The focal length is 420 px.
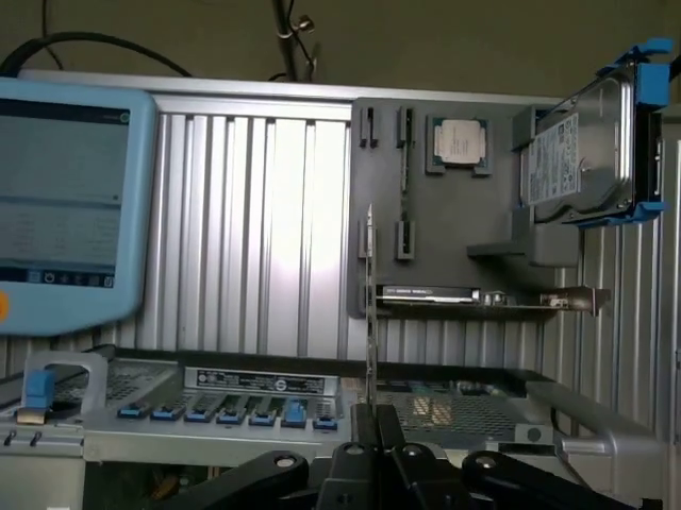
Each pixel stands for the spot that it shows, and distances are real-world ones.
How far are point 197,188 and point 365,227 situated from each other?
0.556ft

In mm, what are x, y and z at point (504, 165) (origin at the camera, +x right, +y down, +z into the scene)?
(165, -95, 416)

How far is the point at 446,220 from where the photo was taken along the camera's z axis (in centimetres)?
41.2

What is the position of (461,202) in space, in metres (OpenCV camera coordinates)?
(0.120, -0.057, 0.413)

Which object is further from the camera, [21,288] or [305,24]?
[305,24]

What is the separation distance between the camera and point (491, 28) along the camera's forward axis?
1314 millimetres

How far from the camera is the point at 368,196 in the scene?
40.9 cm

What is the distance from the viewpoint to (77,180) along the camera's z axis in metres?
0.376

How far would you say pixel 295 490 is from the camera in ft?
0.320

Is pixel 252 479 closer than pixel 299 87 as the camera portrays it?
Yes

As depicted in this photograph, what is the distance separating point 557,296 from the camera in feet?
1.104

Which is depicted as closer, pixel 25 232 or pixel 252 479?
pixel 252 479

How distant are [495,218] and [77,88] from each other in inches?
16.16

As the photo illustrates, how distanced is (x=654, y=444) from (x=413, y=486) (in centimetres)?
24.8

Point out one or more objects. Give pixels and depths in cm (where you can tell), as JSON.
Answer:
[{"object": "grey parts holder", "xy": [447, 213], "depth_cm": 41.2}, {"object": "blue-framed screen", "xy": [64, 203], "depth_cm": 37.5}, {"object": "metal bracket", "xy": [479, 299], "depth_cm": 33.5}, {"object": "ram", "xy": [369, 308]}, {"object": "processor chip", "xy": [460, 141], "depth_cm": 40.1}]

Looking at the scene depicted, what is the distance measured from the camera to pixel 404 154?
1.317 ft

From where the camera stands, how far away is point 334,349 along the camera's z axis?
1.353ft

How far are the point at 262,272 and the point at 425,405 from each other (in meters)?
0.195
